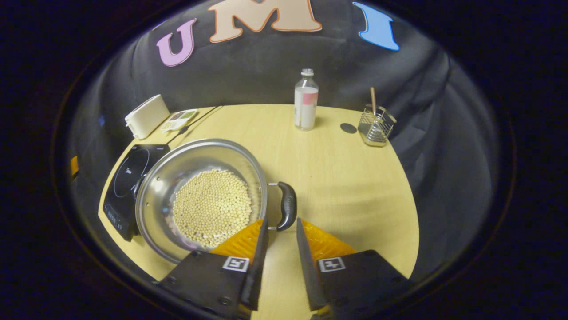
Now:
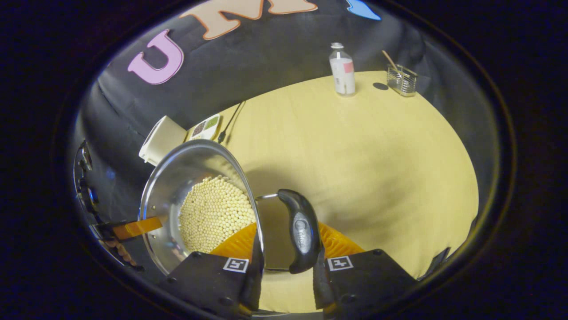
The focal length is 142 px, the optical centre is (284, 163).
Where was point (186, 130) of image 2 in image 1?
[169, 113]
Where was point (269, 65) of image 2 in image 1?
[252, 80]
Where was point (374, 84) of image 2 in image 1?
[343, 124]
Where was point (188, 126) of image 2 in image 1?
[173, 110]
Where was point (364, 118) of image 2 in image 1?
[298, 153]
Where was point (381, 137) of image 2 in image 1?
[301, 176]
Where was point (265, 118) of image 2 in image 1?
[221, 127]
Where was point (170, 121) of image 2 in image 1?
[161, 100]
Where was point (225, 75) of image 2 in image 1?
[215, 78]
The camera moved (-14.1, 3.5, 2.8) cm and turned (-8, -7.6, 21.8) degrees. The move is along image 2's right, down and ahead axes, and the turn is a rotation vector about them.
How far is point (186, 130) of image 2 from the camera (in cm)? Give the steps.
Same point in image 1: (169, 113)
Lens distortion: too large to triangulate
Estimated depth: about 54.2 cm
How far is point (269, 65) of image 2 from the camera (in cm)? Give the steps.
Same point in image 1: (252, 80)
Lens distortion: too large to triangulate
Estimated depth: about 37.3 cm
